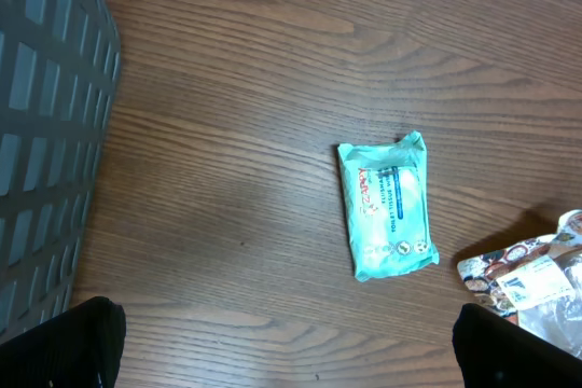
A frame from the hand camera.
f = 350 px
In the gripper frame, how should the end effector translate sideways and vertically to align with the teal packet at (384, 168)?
Right by 8.7 cm, down by 4.3 cm
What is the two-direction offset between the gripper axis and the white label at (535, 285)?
Right by 22.3 cm, down by 13.7 cm
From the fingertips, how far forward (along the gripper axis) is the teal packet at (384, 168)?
21.9 cm
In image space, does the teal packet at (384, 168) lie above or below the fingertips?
Above
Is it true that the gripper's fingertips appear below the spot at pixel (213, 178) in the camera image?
Yes
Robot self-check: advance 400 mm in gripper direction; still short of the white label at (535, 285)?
No
